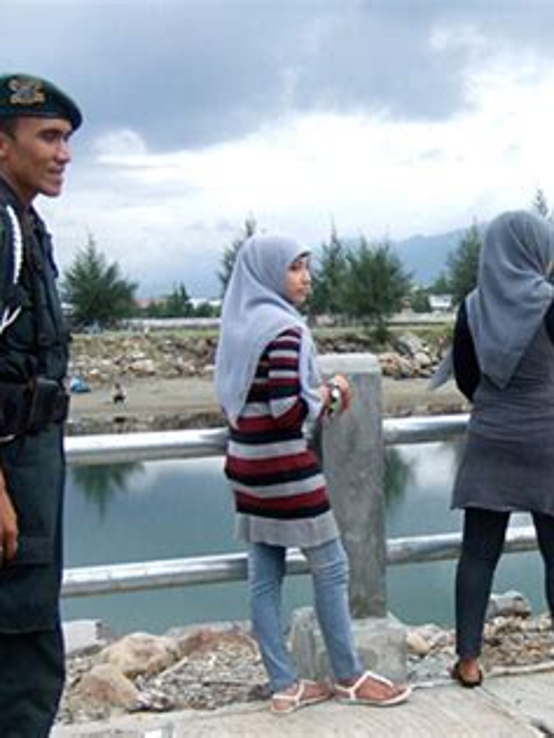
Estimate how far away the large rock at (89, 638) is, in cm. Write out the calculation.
Endpoints: (63, 638), (110, 638)
True size: about 25.1 cm
Size in the image = 110 - 63 = 47 px
Focal length: about 1080 px
Depth = focal length * true size / size in the image = 1080 * 25.1 / 47 = 576.8 cm
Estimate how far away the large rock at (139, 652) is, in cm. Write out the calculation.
Endpoints: (102, 661), (176, 641)
True size: about 31.9 cm
Size in the image = sqrt((176 - 102)^2 + (661 - 641)^2) = 77 px
Depth = focal length * true size / size in the image = 1080 * 31.9 / 77 = 447.4 cm
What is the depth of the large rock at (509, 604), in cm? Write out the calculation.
Endpoints: (486, 612), (532, 610)
True size: about 25.9 cm
Size in the image = sqrt((532 - 486)^2 + (612 - 610)^2) = 46 px
Depth = focal length * true size / size in the image = 1080 * 25.9 / 46 = 608.1 cm
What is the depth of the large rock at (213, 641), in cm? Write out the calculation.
Endpoints: (176, 645), (251, 635)
True size: about 33.1 cm
Size in the image = sqrt((251 - 176)^2 + (645 - 635)^2) = 76 px
Depth = focal length * true size / size in the image = 1080 * 33.1 / 76 = 470.4 cm
